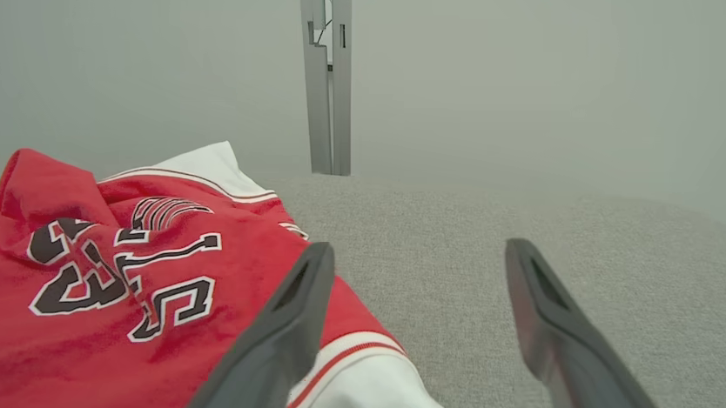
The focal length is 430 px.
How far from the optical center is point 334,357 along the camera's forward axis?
0.201 metres

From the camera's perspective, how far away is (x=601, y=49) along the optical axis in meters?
0.663

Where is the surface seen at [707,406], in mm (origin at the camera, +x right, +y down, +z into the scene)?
(198, 117, 222)

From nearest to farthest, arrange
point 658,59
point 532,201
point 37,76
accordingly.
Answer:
point 532,201
point 658,59
point 37,76

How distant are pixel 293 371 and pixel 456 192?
39.6 cm

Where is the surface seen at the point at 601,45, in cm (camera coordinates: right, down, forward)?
(38.3, -25.5, 66.1)

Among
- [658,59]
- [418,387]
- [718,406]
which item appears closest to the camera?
[418,387]

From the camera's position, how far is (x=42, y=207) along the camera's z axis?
32.4 cm

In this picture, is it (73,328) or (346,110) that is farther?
(346,110)

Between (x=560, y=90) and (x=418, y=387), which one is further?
(x=560, y=90)

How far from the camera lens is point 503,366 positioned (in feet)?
0.809

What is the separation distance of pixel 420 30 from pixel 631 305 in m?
0.543

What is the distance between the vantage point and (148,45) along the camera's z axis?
774mm

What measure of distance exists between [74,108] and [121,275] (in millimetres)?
754

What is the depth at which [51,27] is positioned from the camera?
784 mm

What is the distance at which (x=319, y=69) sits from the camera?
0.748 meters

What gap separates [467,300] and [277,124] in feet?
1.952

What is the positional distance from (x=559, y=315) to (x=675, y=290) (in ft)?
1.059

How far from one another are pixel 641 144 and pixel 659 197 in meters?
0.116

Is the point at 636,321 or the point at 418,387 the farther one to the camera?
the point at 636,321

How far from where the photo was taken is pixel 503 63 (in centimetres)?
69.6

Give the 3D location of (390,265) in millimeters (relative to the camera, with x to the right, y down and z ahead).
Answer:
(21, 48, 329)

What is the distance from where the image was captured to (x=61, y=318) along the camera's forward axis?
0.897 feet
